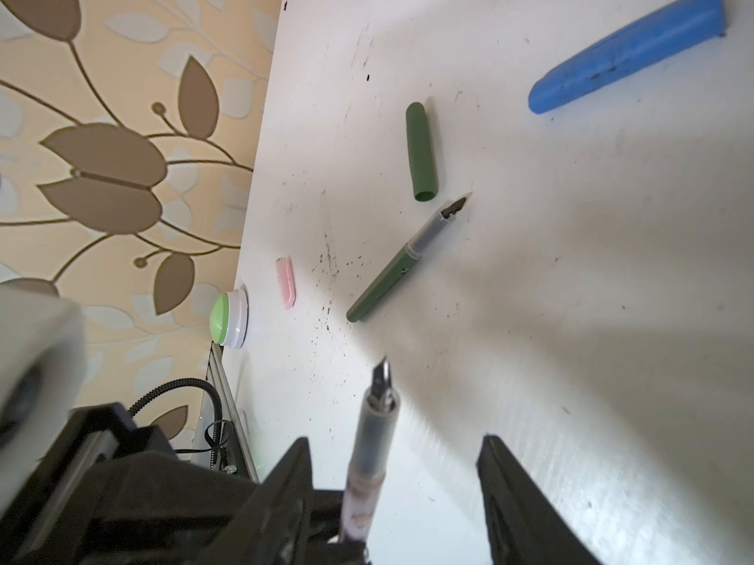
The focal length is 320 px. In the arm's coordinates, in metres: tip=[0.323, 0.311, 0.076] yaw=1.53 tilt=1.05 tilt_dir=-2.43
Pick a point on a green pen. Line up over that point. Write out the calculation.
Green pen: at (398, 264)
Spot straight below the gripper: (392, 454)
Error right in the image ≈ -0.060 m
Error up in the image ≈ 0.076 m
Image right, in the arm's axes = (cos(yaw), sin(yaw)) = (cos(1.53), sin(1.53)) = (0.041, 0.999)
Image up, in the arm's axes = (-sin(yaw), cos(yaw)) = (-0.999, 0.041)
Move = error right · image right + error up · image up = -0.060 · (0.041, 0.999) + 0.076 · (-0.999, 0.041) = (-0.078, -0.057) m
Goal = tip + move = (0.323, 0.311) + (-0.078, -0.057) = (0.245, 0.254) m
Distance to move = √((-0.078)² + (-0.057)²) = 0.097 m
Lined up before moving (within 0.02 m)? 0.097 ≥ 0.02, so no
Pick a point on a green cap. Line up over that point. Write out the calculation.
Green cap: at (420, 152)
Spot straight below the gripper: (392, 454)
Error right in the image ≈ -0.039 m, after correcting for the viewing angle (in raw pixels, the point is right of the landing spot)
Error up in the image ≈ 0.135 m
Image right, in the arm's axes = (cos(yaw), sin(yaw)) = (cos(1.53), sin(1.53)) = (0.041, 0.999)
Image up, in the arm's axes = (-sin(yaw), cos(yaw)) = (-0.999, 0.041)
Move = error right · image right + error up · image up = -0.039 · (0.041, 0.999) + 0.135 · (-0.999, 0.041) = (-0.136, -0.033) m
Goal = tip + move = (0.323, 0.311) + (-0.136, -0.033) = (0.187, 0.278) m
Distance to move = √((-0.136)² + (-0.033)²) = 0.140 m
Lined up before moving (within 0.02 m)? 0.140 ≥ 0.02, so no
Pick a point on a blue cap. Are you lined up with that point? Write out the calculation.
Blue cap: at (628, 53)
Spot straight below the gripper: (392, 454)
Error right in the image ≈ 0.063 m
Error up in the image ≈ 0.120 m
Image right, in the arm's axes = (cos(yaw), sin(yaw)) = (cos(1.53), sin(1.53)) = (0.041, 0.999)
Image up, in the arm's axes = (-sin(yaw), cos(yaw)) = (-0.999, 0.041)
Move = error right · image right + error up · image up = 0.063 · (0.041, 0.999) + 0.120 · (-0.999, 0.041) = (-0.117, 0.068) m
Goal = tip + move = (0.323, 0.311) + (-0.117, 0.068) = (0.206, 0.379) m
Distance to move = √((-0.117)² + 0.068²) = 0.135 m
Lined up (within 0.02 m)? 0.135 ≥ 0.02, so no
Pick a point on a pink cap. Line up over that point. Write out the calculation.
Pink cap: at (285, 283)
Spot straight below the gripper: (392, 454)
Error right in the image ≈ -0.265 m
Error up in the image ≈ 0.097 m
Image right, in the arm's axes = (cos(yaw), sin(yaw)) = (cos(1.53), sin(1.53)) = (0.041, 0.999)
Image up, in the arm's axes = (-sin(yaw), cos(yaw)) = (-0.999, 0.041)
Move = error right · image right + error up · image up = -0.265 · (0.041, 0.999) + 0.097 · (-0.999, 0.041) = (-0.108, -0.261) m
Goal = tip + move = (0.323, 0.311) + (-0.108, -0.261) = (0.215, 0.050) m
Distance to move = √((-0.108)² + (-0.261)²) = 0.282 m
Lined up before moving (within 0.02 m)? 0.282 ≥ 0.02, so no
